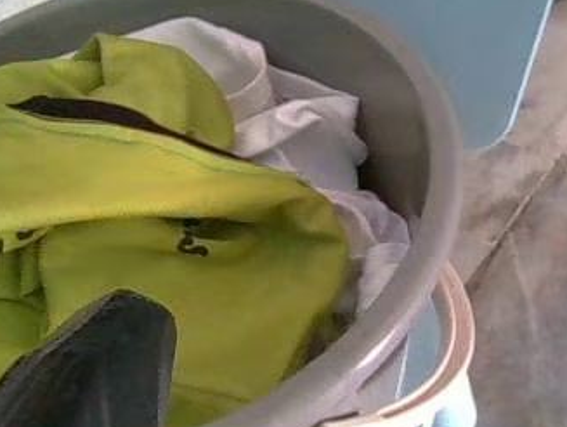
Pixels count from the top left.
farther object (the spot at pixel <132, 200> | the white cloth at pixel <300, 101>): The white cloth at pixel <300, 101>
